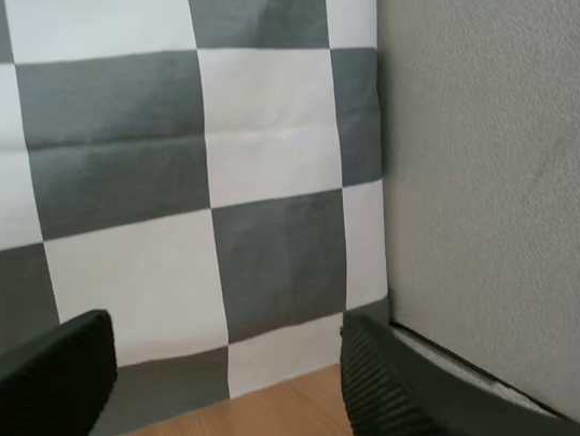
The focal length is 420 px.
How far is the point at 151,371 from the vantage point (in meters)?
0.444

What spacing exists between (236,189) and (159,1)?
7.57 inches

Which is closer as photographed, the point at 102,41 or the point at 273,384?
the point at 102,41

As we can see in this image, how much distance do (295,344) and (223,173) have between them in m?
0.232

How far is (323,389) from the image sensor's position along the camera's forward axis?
51.9 centimetres

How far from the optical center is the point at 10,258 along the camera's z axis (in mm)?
344

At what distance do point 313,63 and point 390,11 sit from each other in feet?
0.387

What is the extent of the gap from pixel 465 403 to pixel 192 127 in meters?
0.373

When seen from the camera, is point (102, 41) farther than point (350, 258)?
No

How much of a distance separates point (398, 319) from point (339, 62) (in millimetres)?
344

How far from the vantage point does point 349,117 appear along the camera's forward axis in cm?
48.0

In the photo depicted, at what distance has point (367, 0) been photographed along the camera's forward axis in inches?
18.57

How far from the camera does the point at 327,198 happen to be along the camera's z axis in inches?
19.08

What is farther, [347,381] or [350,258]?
[350,258]

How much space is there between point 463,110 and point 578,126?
110 mm

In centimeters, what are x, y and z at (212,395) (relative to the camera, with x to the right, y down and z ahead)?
(-9.1, 20.9, 49.0)

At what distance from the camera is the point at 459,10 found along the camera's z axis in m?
0.405

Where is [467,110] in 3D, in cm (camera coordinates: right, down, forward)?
(17.6, -10.7, 41.9)

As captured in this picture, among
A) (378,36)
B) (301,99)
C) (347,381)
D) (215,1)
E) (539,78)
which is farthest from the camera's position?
(378,36)

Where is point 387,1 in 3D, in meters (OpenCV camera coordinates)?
(0.112, -0.250, 0.479)

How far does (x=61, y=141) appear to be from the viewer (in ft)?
1.147

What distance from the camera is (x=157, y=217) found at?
402mm

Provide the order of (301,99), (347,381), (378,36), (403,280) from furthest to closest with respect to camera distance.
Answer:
(403,280), (378,36), (301,99), (347,381)
